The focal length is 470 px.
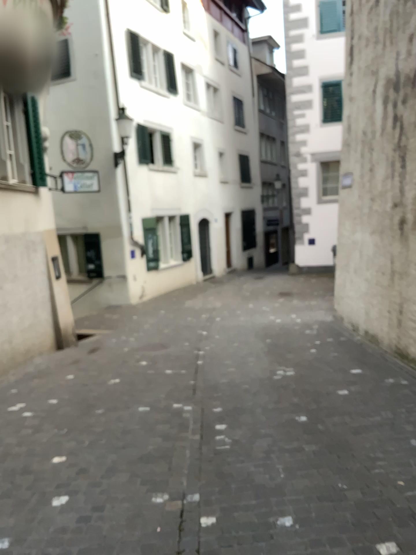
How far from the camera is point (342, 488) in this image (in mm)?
2738

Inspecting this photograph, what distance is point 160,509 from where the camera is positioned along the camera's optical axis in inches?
105

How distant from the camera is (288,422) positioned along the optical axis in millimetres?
3891

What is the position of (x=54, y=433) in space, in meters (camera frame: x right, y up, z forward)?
(-1.30, -1.37, 3.95)

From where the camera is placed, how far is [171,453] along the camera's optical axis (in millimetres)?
3465

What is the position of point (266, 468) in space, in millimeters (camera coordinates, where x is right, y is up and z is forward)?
(393, -1301, 3086)

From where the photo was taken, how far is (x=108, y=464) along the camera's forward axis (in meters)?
3.31

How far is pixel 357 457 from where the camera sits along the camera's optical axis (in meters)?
3.13

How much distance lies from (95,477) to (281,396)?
2093 millimetres

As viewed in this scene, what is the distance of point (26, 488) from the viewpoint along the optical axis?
2.99 m

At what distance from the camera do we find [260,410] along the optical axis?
428 centimetres

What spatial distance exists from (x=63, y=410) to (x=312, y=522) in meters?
2.94

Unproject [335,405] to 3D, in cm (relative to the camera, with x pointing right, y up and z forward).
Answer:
(116, -121, 421)

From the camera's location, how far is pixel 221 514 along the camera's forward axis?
8.45ft
